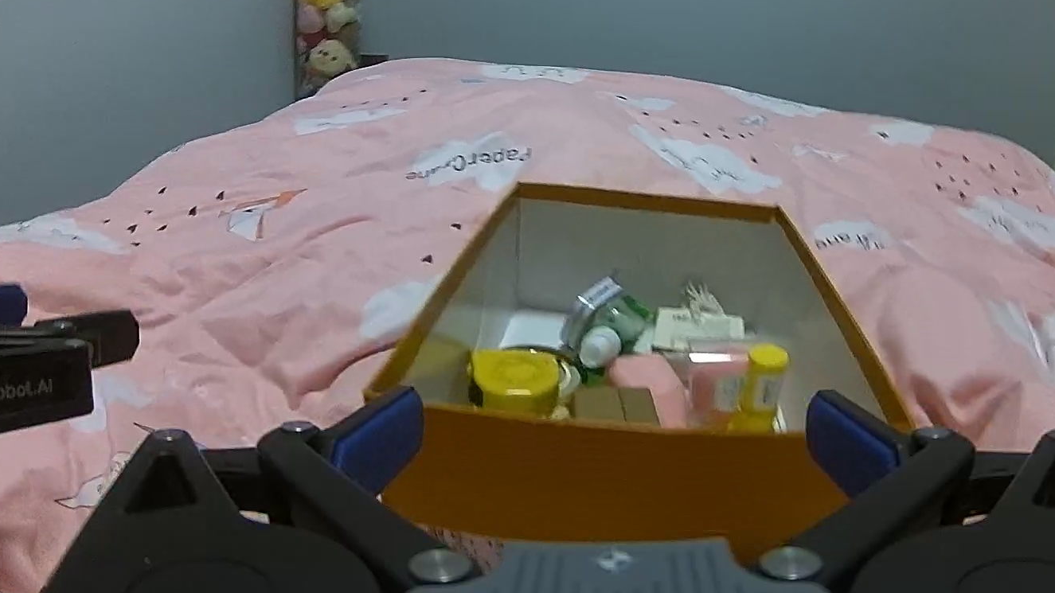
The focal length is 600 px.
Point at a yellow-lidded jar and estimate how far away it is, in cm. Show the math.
Position in the image: (518, 376)
Endpoints: (471, 378), (557, 384)
Size in pixels = √((557 − 471)² + (384 − 378)²) = 86 px
True size ≈ 5.1 cm
Distance from the camera = focal length × true size ÷ size in pixels = 600 × 5.1 ÷ 86 = 35.6 cm
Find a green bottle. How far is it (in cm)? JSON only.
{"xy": [618, 321], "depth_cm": 38.8}
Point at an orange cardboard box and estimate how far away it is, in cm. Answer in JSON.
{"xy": [610, 472], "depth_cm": 20.8}
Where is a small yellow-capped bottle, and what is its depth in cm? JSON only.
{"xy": [766, 380], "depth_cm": 31.3}
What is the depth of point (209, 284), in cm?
46.4
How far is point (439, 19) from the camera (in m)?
2.130
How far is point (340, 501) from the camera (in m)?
0.067
